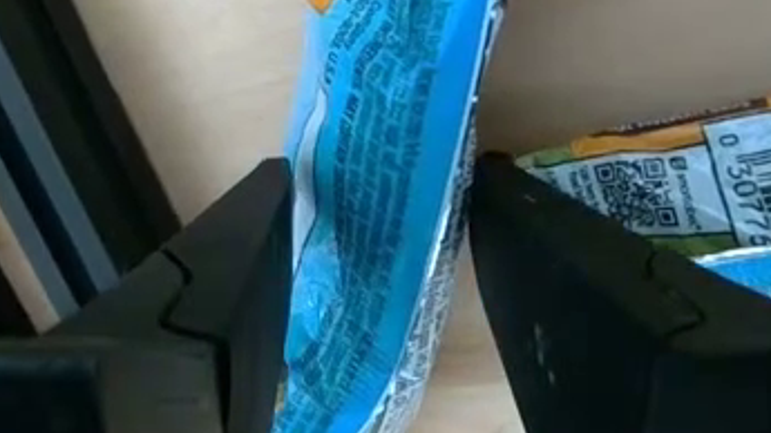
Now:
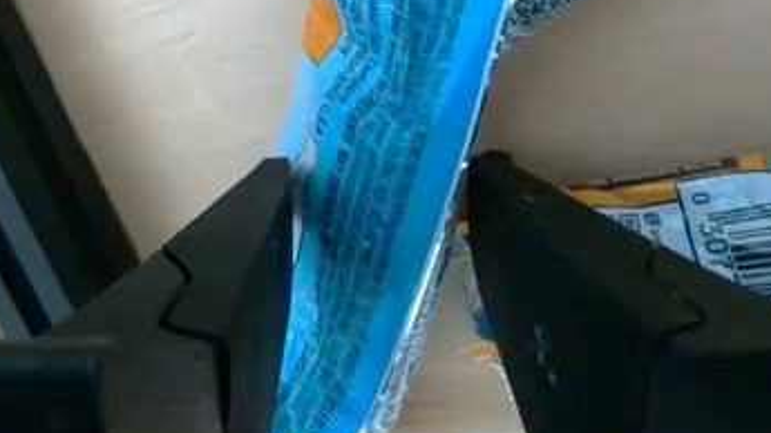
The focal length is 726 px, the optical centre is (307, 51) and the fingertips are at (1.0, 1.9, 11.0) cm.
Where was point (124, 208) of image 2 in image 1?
[157, 154]
